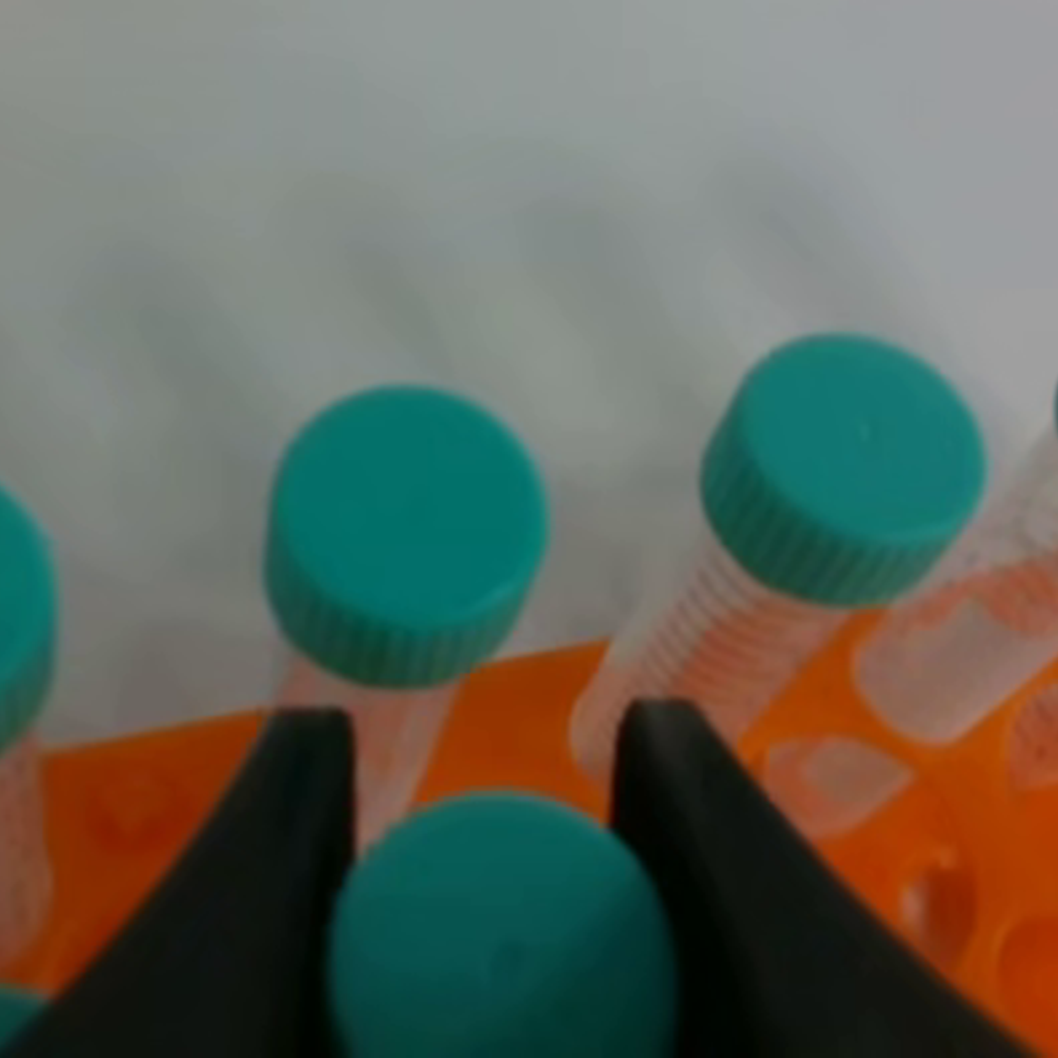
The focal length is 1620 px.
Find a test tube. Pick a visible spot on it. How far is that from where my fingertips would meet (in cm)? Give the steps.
Where the fingertips would meet: at (485, 819), depth ≈ 12.4 cm
Test tube: at (500, 933), depth ≈ 9.5 cm
Ahead = object depth − fingertip depth = 9.5 − 12.4 = -2.9 cm
Right of the fingertips ≈ 0.0 cm
Down from the fingertips ≈ 0.0 cm
Straight-line distance = √(ahead² + right² + down²) = √((-2.9)² + 0.0² + 0.0²) = 2.9 cm
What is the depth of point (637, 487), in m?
0.27
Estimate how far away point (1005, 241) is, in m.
0.32
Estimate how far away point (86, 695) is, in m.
0.23
